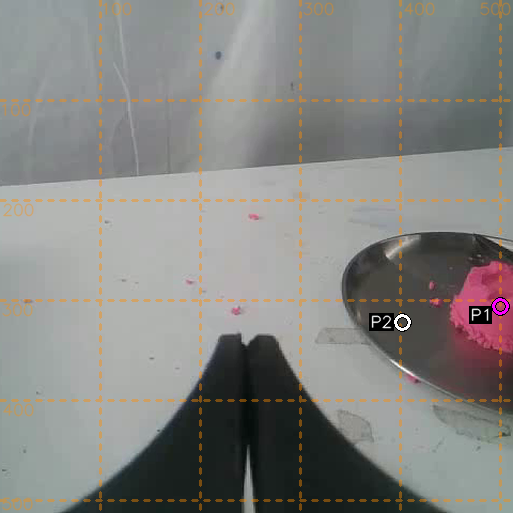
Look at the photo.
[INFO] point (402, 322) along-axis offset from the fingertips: 26.4cm.
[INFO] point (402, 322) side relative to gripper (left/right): Right.
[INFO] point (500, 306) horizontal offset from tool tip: Right: 19.3cm.
